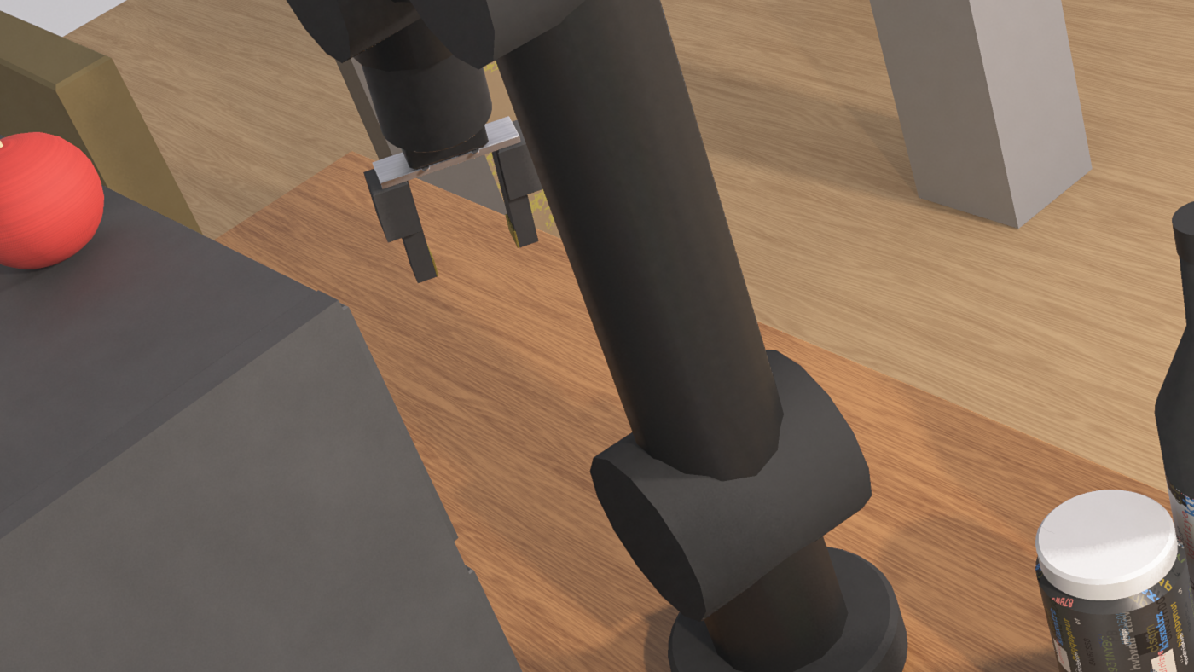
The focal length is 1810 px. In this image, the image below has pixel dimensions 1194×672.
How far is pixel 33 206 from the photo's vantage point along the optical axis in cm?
77.1

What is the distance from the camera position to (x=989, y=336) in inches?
105.29

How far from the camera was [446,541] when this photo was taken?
0.770 meters

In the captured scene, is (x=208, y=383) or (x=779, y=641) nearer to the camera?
(x=208, y=383)

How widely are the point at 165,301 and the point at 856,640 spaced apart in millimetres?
504

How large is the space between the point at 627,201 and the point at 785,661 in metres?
0.331

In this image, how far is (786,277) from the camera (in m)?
2.963

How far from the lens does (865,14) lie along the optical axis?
363.0 cm

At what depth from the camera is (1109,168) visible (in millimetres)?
2928

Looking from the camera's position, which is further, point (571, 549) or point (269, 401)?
point (571, 549)

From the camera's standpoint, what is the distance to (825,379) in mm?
1341

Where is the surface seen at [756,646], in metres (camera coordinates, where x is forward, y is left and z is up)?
(1.059, -0.093, -0.182)

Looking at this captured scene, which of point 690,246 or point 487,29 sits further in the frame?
point 690,246

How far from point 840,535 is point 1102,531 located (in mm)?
293

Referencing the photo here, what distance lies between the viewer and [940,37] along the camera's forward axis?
8.995ft

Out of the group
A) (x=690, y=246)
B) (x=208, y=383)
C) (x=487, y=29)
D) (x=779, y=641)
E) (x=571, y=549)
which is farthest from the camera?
(x=571, y=549)

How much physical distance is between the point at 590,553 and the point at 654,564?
23.1 cm

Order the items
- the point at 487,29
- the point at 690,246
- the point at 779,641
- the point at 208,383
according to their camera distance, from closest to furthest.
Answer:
the point at 208,383 → the point at 487,29 → the point at 690,246 → the point at 779,641

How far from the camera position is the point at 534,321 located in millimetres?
1529

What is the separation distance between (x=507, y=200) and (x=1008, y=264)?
173.3 cm

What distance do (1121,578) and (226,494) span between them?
0.454 metres

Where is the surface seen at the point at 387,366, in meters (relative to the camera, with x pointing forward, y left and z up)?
(1.545, 0.179, -0.026)

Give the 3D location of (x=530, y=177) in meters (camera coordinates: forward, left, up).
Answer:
(1.199, 0.044, 0.105)
